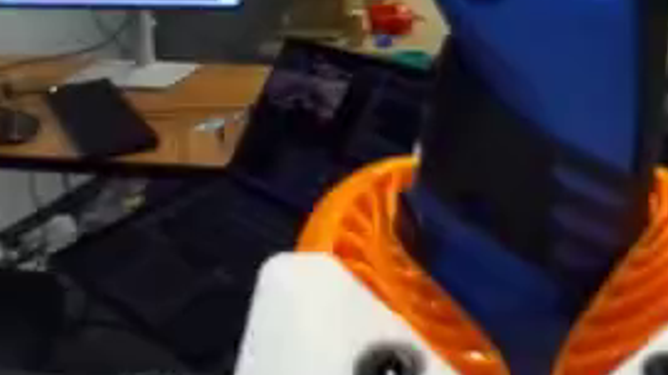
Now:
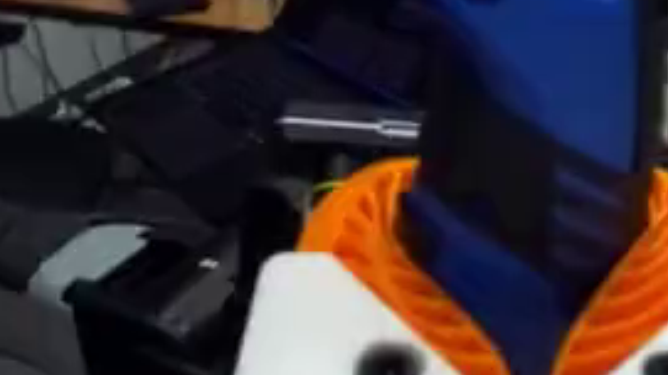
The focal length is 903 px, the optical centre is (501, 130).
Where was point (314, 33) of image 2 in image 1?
[271, 169]
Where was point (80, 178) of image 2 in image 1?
[31, 326]
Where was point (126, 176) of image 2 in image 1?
[72, 318]
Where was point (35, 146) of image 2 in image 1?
out of view
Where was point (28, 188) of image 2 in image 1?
out of view
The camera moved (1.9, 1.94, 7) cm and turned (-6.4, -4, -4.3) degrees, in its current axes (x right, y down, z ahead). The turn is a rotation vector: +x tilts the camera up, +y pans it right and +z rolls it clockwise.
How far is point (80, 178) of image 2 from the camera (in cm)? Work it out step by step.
Match in image 1: (31, 326)
Lens distortion: small
Without the rotation = (31, 326) rotated by (6.4, 4, 4.3) degrees = (106, 186)
Disparity in x = 106 - 80 = 26 px
Pixels from centre = 106 - 501 = -395 px
Depth = (focal length × move right - pixels from centre × move ahead) / disparity = (903 × 1.9 - (-395) × 7) / 26 = (1715.7 - (-2765)) / 26 = 4480.7 / 26 = 172.3 cm
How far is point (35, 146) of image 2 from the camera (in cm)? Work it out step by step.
Match in image 1: out of view, so can't triangulate
Depth by eye ≈ 180.9 cm
